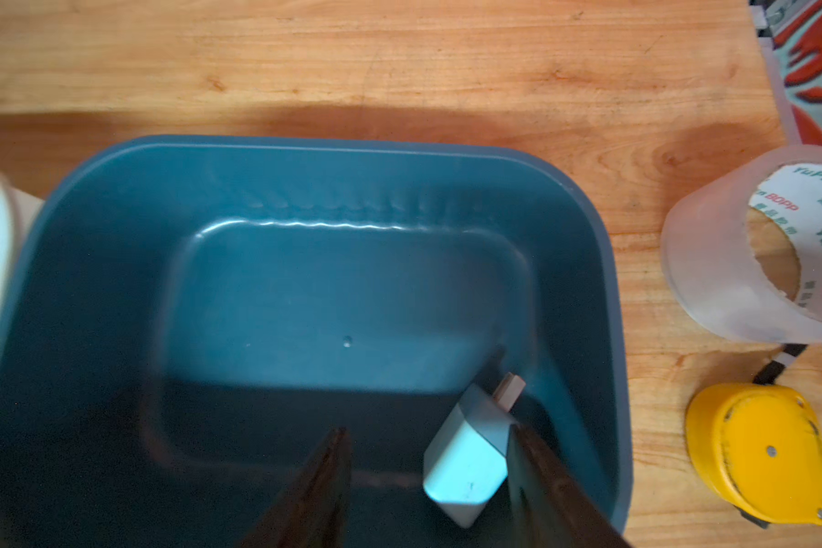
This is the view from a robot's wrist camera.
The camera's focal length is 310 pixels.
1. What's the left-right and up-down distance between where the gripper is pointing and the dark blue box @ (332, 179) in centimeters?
5.0 cm to the left / 5.5 cm up
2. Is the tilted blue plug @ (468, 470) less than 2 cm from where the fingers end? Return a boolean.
False
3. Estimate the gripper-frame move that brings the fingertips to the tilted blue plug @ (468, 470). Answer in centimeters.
1.6 cm to the right / 4.1 cm down / 1.8 cm forward
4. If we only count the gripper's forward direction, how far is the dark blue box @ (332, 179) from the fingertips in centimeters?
9.4 cm
